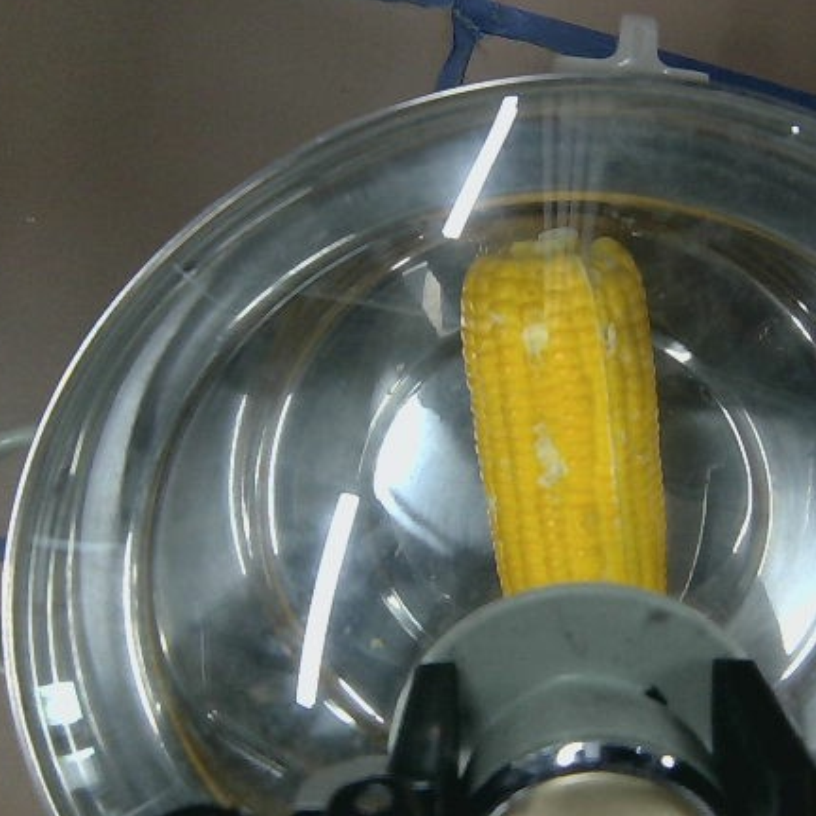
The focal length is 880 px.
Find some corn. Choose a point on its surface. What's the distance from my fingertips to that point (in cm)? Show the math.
Where the fingertips would meet: pixel (584, 709), depth ≈ 16.0 cm
Corn: pixel (561, 431), depth ≈ 22.7 cm
Ahead = object depth − fingertip depth = 22.7 − 16.0 = 6.7 cm
Right of the fingertips ≈ -0.1 cm
Down from the fingertips ≈ -4.8 cm
Distance = √(ahead² + right² + down²) = √(6.7² + (-0.1)² + (-4.8)²) = 8.2 cm
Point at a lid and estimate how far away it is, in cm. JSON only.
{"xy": [252, 505], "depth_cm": 25.3}
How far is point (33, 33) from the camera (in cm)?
30.0
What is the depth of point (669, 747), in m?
0.135
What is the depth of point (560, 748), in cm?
13.3
